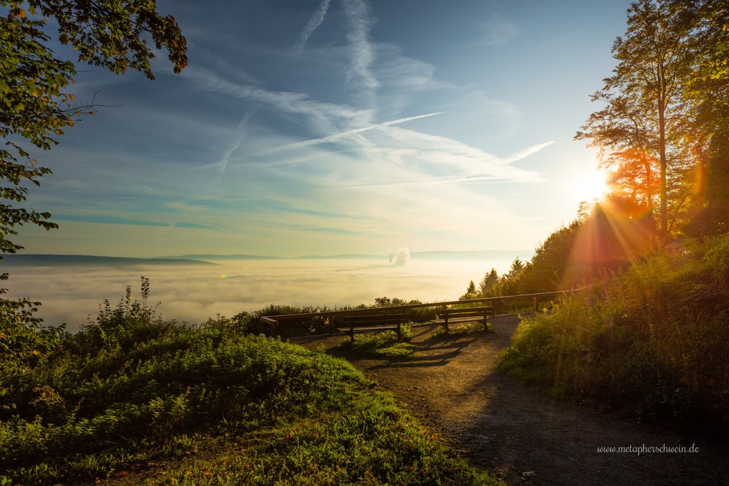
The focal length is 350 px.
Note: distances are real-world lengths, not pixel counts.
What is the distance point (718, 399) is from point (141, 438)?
9.84m

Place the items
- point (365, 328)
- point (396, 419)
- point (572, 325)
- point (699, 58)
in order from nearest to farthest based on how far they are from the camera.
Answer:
point (396, 419) < point (572, 325) < point (365, 328) < point (699, 58)

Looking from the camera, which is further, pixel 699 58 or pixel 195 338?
pixel 699 58

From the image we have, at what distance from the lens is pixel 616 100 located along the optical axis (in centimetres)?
2527

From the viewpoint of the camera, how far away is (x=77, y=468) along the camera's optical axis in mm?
5281

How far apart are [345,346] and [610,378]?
334 inches

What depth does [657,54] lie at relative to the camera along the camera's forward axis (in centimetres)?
2225

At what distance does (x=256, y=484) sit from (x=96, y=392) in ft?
18.7

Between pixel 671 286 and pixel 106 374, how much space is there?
15.0m

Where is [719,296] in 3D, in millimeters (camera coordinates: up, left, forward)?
(-1197, -8009, 7930)

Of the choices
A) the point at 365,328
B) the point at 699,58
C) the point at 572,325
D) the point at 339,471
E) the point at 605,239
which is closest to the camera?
the point at 339,471

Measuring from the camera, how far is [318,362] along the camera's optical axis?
30.7 feet

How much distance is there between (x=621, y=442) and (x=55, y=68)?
35.1ft

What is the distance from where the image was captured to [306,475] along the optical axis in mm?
4715

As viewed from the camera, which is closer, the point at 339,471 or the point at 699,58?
the point at 339,471

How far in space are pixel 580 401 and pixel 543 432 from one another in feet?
5.80

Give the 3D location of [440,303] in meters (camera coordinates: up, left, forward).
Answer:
(-2.90, -3.64, 16.91)

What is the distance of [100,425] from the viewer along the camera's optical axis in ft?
20.6

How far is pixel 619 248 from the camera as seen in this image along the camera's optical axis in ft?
81.1

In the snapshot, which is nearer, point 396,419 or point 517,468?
point 517,468

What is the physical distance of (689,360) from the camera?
257 inches

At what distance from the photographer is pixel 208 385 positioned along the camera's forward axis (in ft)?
26.1

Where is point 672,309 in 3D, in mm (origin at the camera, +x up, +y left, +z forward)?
(-1572, -7286, 8312)
